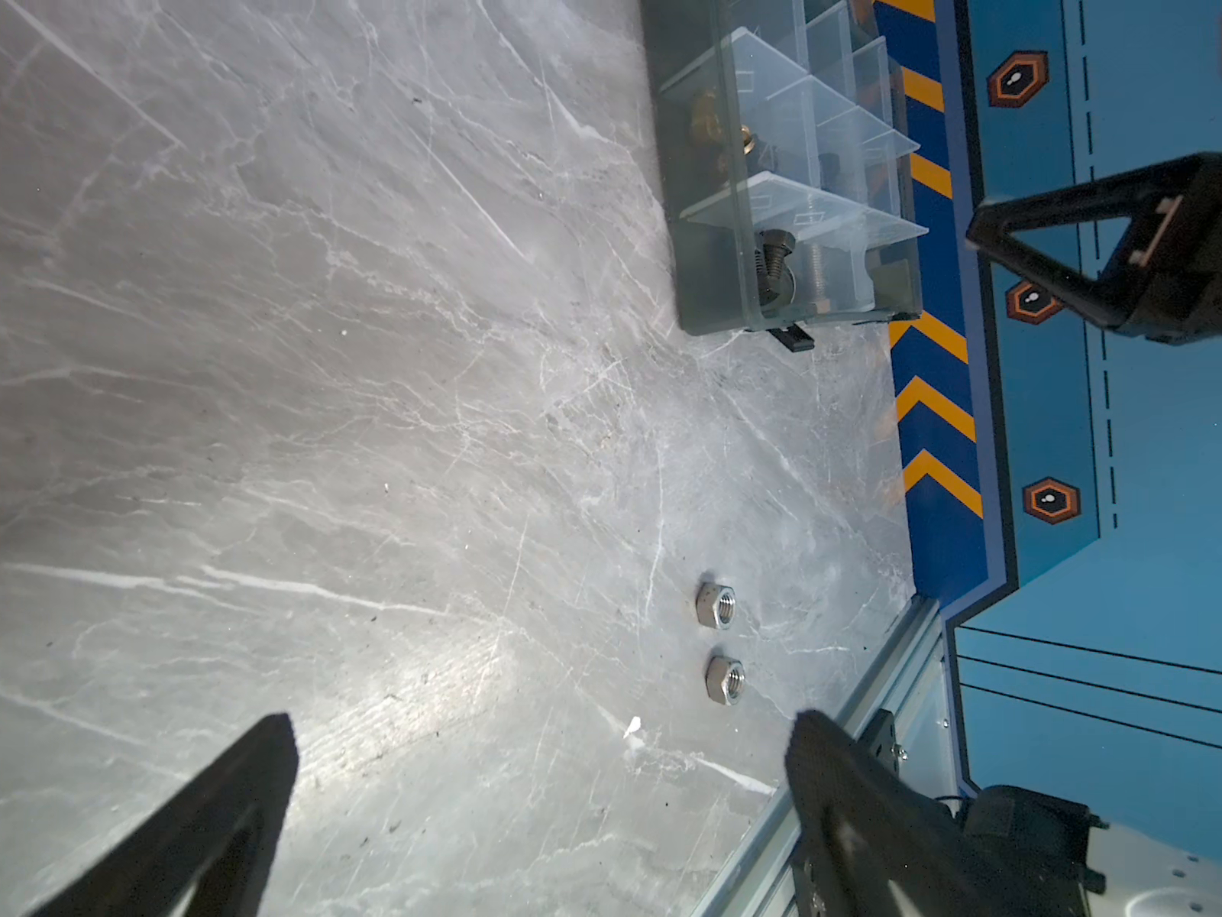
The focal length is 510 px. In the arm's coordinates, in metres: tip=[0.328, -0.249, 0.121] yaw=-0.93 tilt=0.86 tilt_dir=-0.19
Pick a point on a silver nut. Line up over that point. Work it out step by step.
Silver nut: at (723, 673)
Where the gripper would land: (348, 630)
Offset right in the image: about 0.218 m
Offset up in the image: about -0.058 m
Image right, in the arm's axes = (cos(yaw), sin(yaw)) = (cos(-0.93), sin(-0.93)) = (0.598, -0.802)
Image up, in the arm's axes = (-sin(yaw), cos(yaw)) = (0.802, 0.598)
Move = offset right * image right + offset up * image up = 0.218 * (0.598, -0.802) + (-0.058) * (0.802, 0.598) = (0.084, -0.210) m
Target = tip + move = (0.328, -0.249) + (0.084, -0.210) = (0.412, -0.459) m
Length of the move = sqrt(0.084^2 + (-0.210)^2) = 0.226 m
Lined up before the move (within 0.02 m)? 0.226 >= 0.02, so no
